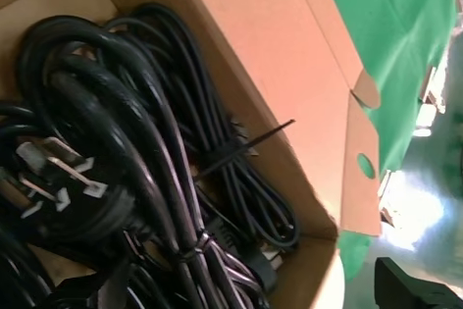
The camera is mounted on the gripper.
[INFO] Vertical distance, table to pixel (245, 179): 3.5cm
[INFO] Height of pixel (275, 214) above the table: 4.0cm
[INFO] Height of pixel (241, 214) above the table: 3.4cm
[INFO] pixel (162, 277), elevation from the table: 2.8cm
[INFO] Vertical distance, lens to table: 20.0cm
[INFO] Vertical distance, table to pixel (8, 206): 2.3cm
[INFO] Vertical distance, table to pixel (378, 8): 0.0cm
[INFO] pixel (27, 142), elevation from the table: 3.1cm
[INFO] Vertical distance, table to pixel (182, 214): 7.3cm
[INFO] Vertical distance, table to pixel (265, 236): 4.0cm
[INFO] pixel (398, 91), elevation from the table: 0.0cm
